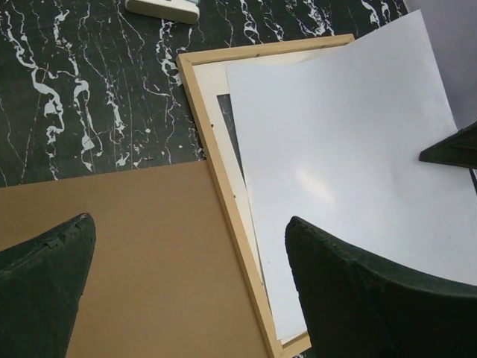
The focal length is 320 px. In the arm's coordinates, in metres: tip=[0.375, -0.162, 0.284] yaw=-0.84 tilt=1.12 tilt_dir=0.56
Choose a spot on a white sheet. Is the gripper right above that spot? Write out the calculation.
White sheet: pixel (341, 113)
Where the gripper would land: (121, 239)
Error right in the picture ~ 0.312 m
Error up in the picture ~ 0.191 m
Picture right, in the arm's axes = (cos(yaw), sin(yaw)) = (cos(-0.84), sin(-0.84)) = (0.667, -0.745)
Picture up, in the arm's axes = (-sin(yaw), cos(yaw)) = (0.745, 0.667)
Move = error right * picture right + error up * picture up = 0.312 * (0.667, -0.745) + 0.191 * (0.745, 0.667) = (0.350, -0.105) m
Goal = tip + move = (0.375, -0.162) + (0.350, -0.105) = (0.725, -0.267) m
Distance to move = sqrt(0.350**2 + (-0.105)**2) = 0.365 m
Lined up (within 0.02 m)? 0.365 >= 0.02, so no
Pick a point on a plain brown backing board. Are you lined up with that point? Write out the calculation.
Plain brown backing board: pixel (166, 305)
Where the gripper would land: (121, 239)
Error right in the picture ~ 0.059 m
Error up in the picture ~ -0.080 m
Picture right, in the arm's axes = (cos(yaw), sin(yaw)) = (cos(-0.84), sin(-0.84)) = (0.667, -0.745)
Picture up, in the arm's axes = (-sin(yaw), cos(yaw)) = (0.745, 0.667)
Move = error right * picture right + error up * picture up = 0.059 * (0.667, -0.745) + (-0.080) * (0.745, 0.667) = (-0.020, -0.097) m
Goal = tip + move = (0.375, -0.162) + (-0.020, -0.097) = (0.355, -0.259) m
Distance to move = sqrt((-0.020)**2 + (-0.097)**2) = 0.099 m
Lined up (within 0.02 m)? 0.099 >= 0.02, so no
